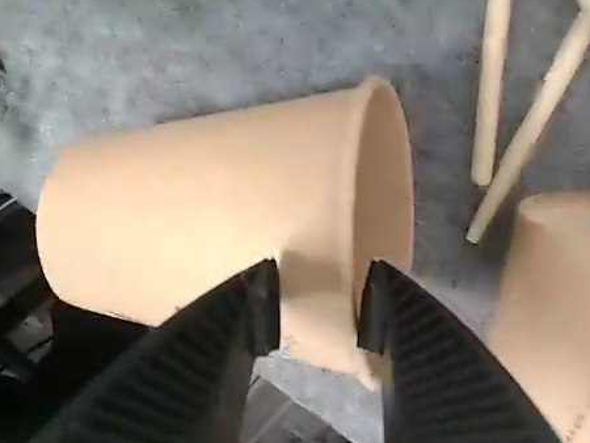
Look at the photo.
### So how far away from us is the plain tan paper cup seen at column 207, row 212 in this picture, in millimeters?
154 mm

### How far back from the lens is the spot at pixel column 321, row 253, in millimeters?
137 mm

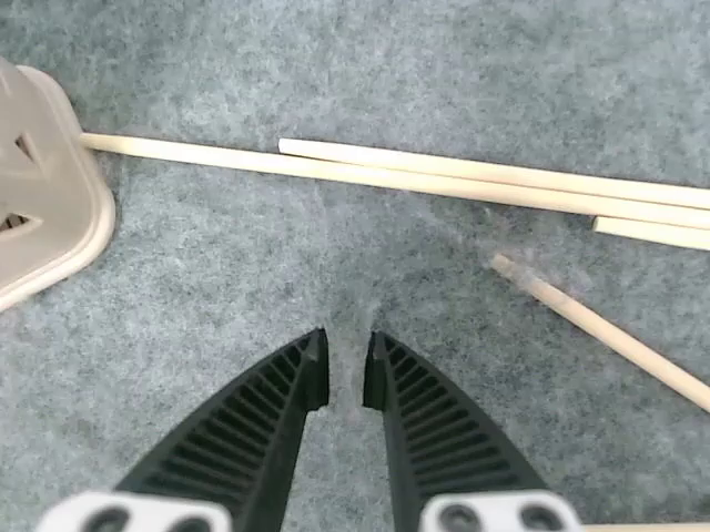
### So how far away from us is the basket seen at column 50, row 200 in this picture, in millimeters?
133 mm

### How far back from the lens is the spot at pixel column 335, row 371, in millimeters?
147 mm

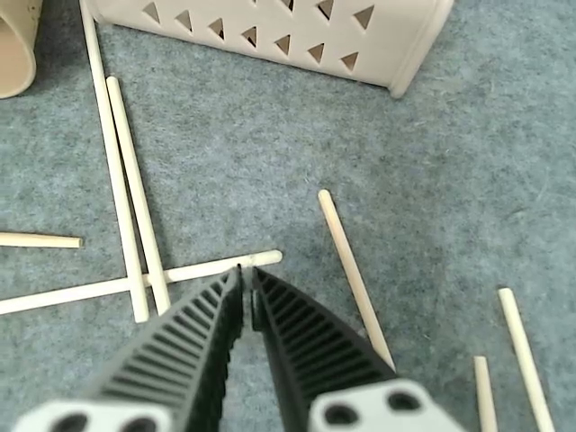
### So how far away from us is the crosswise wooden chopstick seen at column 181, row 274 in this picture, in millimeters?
178 mm

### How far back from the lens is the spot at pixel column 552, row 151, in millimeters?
204 mm

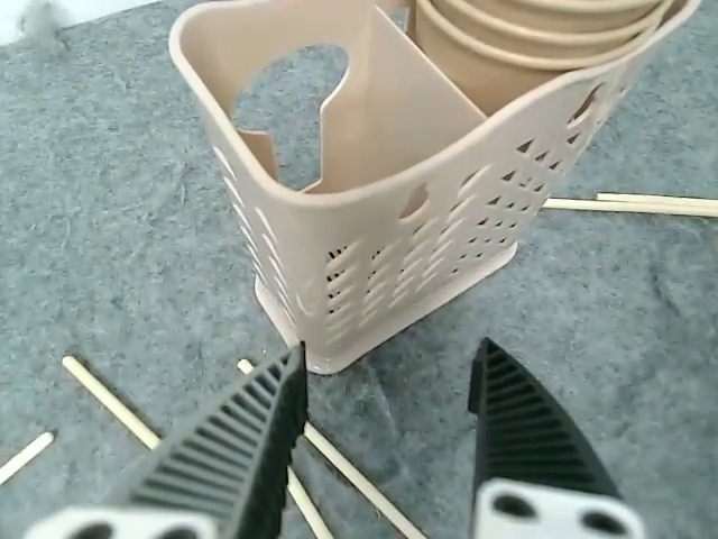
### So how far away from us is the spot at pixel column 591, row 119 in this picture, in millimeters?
169 mm

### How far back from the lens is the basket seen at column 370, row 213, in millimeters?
127 mm

